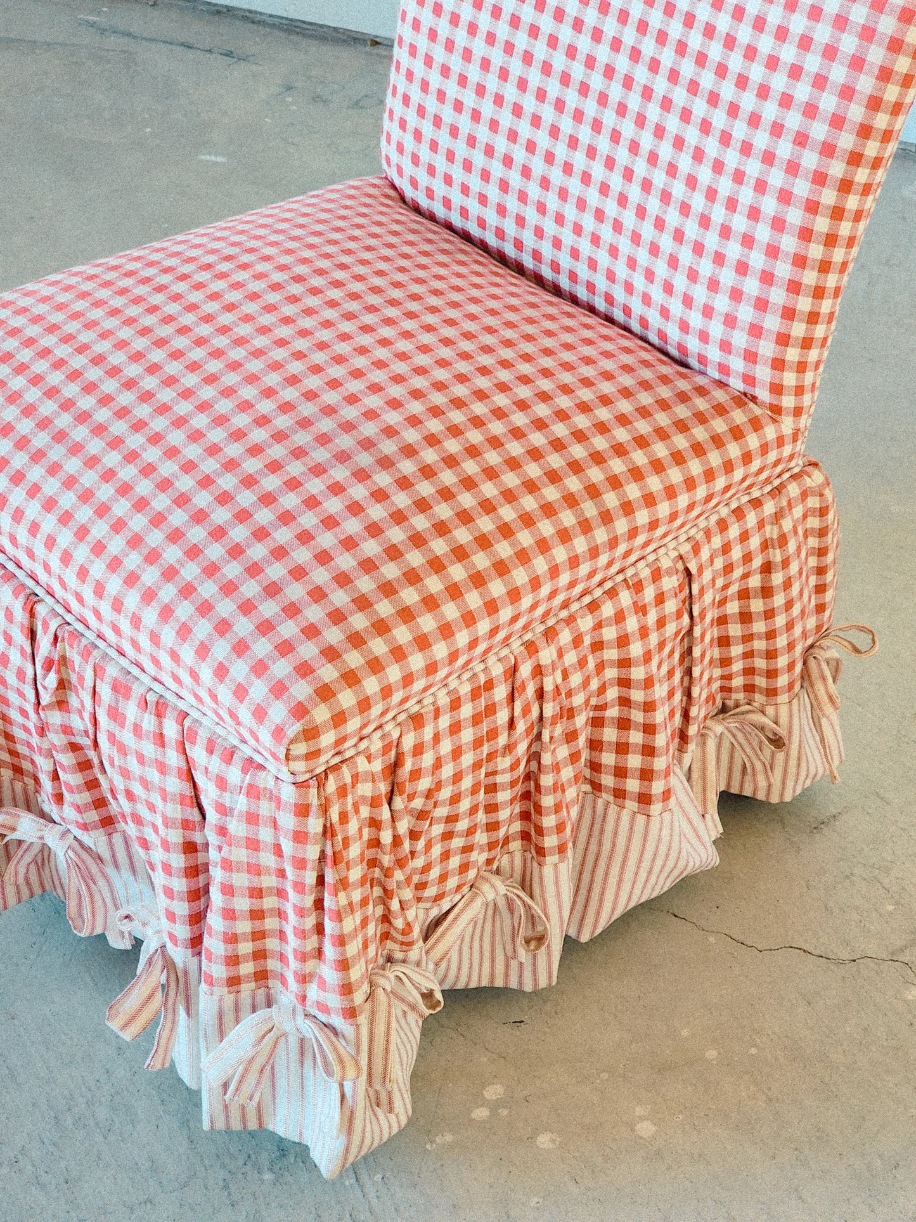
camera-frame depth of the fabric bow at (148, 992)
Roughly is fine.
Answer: 1.6 m
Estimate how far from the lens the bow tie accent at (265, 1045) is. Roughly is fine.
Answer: 1.5 m
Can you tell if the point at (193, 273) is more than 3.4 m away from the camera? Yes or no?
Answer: no
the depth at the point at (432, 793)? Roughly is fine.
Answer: 1.5 m
